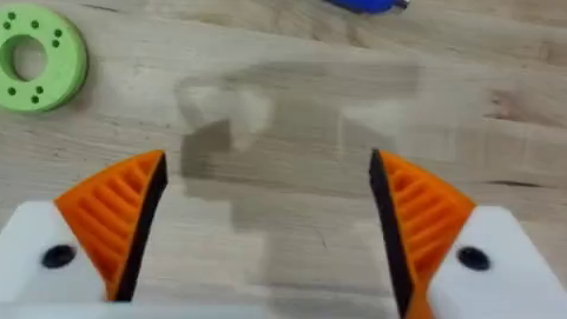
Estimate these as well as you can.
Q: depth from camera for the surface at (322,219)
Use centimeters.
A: The surface at (322,219) sits about 40.2 cm away.
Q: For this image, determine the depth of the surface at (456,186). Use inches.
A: Maybe 16.4 in.
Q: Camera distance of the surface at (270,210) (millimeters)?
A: That's 395 mm.
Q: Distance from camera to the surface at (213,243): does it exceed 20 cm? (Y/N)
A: Y
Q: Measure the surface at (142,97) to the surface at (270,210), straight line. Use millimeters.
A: It comes to 152 mm.
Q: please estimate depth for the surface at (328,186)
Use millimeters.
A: The camera is 399 mm from the surface at (328,186).
